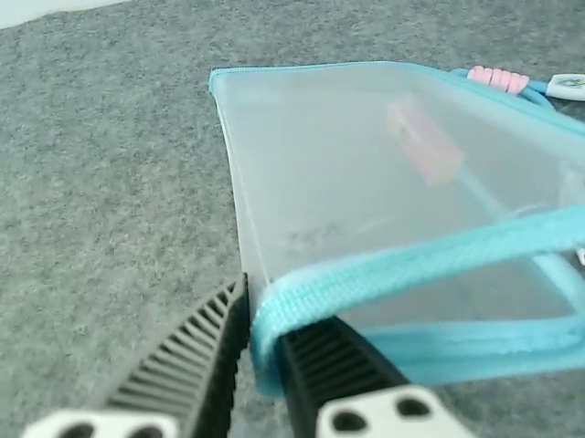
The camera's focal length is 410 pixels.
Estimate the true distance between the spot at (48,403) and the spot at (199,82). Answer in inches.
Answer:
Somewhere around 7.6 in.
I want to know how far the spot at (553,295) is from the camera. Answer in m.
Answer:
Estimated at 0.179 m.
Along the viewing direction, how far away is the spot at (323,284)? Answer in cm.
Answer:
Maybe 10.3 cm.
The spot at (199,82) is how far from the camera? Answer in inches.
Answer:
I'd estimate 10.3 in.
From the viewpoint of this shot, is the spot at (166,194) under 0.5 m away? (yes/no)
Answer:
yes
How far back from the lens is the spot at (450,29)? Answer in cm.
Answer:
It's 24.7 cm away.
